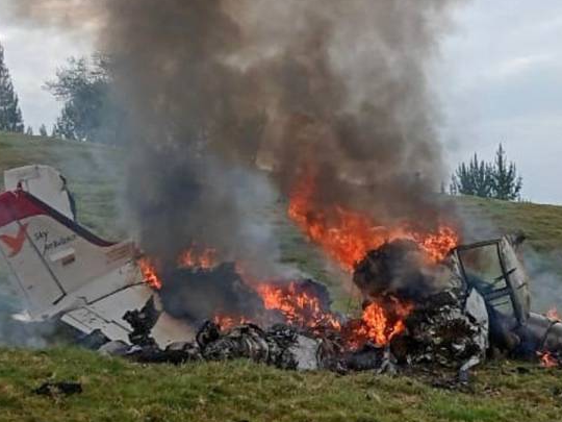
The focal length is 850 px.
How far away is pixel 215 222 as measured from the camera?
20.9 m

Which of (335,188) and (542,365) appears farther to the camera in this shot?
(335,188)

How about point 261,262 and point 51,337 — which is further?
point 261,262

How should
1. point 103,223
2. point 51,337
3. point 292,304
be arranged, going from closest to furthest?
point 51,337 → point 292,304 → point 103,223

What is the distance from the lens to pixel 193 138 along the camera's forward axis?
20.7 metres

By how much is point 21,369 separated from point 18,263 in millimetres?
5584

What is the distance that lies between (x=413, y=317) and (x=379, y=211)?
3.66 m

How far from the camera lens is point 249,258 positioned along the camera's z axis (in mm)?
21233

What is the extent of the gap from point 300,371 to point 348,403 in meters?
2.96

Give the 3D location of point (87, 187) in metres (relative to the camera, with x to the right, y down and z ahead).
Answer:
(-9.26, -1.16, 41.19)

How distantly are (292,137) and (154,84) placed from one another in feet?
11.8

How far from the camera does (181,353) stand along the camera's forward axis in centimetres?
1517

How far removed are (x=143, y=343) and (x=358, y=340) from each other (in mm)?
4529

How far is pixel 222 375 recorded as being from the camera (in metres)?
13.2

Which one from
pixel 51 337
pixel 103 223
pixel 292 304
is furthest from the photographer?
pixel 103 223

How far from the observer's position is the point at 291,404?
39.8 feet

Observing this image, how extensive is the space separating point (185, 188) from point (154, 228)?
4.06 ft

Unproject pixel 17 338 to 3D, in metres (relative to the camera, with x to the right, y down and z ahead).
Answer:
(-5.20, 2.50, 17.03)

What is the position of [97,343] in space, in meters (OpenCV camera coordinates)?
(-3.63, 2.61, 17.03)

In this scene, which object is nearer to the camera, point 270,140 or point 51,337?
point 51,337

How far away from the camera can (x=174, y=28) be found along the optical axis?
20.3 m

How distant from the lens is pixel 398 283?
18.2 m

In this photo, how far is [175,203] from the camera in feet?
67.4
